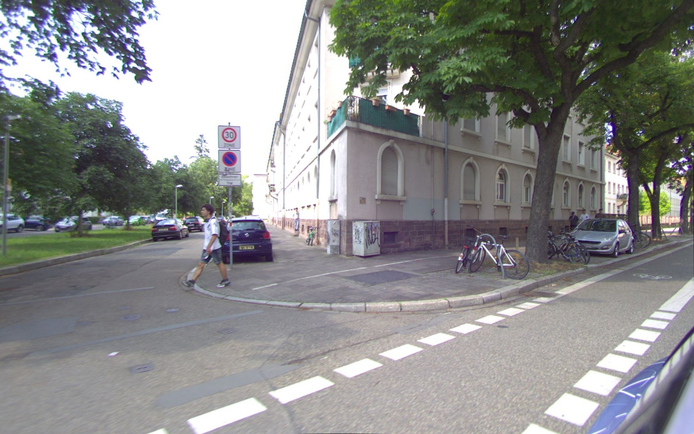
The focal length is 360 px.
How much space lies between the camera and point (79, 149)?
2134cm

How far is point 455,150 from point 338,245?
6.85 meters

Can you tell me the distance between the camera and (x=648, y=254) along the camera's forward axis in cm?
1466

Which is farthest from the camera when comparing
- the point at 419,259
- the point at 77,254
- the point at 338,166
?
the point at 77,254

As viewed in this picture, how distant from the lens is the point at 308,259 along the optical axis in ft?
35.0

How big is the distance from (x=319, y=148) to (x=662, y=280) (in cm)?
1219

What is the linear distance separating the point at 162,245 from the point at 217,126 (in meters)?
12.0

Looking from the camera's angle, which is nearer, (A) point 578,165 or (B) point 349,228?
(B) point 349,228

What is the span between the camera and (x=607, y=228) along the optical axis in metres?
14.0

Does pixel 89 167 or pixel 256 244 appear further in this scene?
pixel 89 167

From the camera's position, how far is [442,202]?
47.5 ft

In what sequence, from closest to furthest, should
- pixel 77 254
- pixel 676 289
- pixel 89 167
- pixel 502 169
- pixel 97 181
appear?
1. pixel 676 289
2. pixel 77 254
3. pixel 502 169
4. pixel 89 167
5. pixel 97 181

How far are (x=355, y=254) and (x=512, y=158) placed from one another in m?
11.5

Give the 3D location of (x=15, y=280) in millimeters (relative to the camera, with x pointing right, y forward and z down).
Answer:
(-7466, 8189, 1485)

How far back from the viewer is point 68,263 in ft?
37.4

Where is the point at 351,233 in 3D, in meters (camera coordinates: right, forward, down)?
(0.28, 11.21, 0.63)

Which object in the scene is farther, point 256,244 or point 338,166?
point 338,166

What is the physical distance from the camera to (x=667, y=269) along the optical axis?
407 inches

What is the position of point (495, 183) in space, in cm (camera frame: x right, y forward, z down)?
(738, 1730, -135)

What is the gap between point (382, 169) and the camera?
12.3 m

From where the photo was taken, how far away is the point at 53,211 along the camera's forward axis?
2076 cm

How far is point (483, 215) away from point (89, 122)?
914 inches

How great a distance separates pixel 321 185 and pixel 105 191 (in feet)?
59.8
